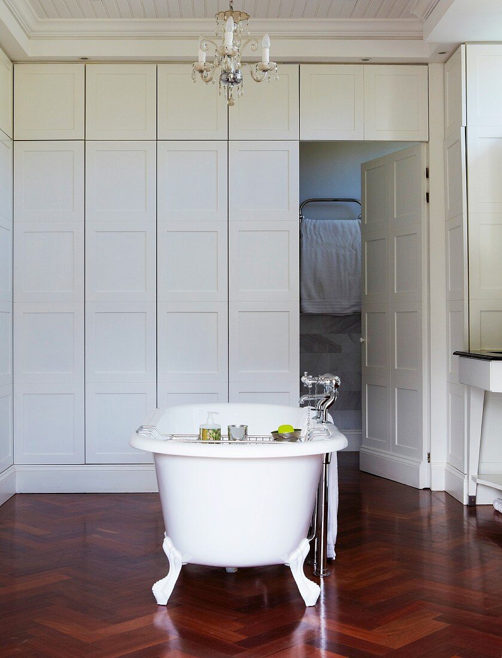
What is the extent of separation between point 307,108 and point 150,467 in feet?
8.28

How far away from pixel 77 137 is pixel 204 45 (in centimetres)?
178

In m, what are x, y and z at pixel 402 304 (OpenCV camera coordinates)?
(1.02, -0.16, 4.26)

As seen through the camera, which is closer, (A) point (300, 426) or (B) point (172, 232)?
(A) point (300, 426)

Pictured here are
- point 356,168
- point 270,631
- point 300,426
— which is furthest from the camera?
point 356,168

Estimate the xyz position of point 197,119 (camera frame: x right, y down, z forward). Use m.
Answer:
(-0.35, -1.35, 4.05)

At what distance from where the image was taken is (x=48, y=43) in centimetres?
396

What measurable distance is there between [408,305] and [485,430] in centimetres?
97

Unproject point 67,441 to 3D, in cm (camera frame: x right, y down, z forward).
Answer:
(-117, 72, 402)

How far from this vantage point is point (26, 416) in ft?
13.2

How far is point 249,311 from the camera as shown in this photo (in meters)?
4.05

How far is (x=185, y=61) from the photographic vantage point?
4.07 m

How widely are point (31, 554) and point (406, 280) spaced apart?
2804 millimetres

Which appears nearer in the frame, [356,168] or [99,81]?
[99,81]

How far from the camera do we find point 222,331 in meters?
4.04

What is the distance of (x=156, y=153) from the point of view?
13.3 feet

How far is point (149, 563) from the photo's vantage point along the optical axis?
9.01 feet

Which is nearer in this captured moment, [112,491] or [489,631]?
[489,631]

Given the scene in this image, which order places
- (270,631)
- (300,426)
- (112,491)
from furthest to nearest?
(112,491) → (300,426) → (270,631)

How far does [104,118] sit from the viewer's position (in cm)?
404

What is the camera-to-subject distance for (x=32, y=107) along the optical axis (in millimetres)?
4043

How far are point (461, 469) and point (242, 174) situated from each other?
227 cm

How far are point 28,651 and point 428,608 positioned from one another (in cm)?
139
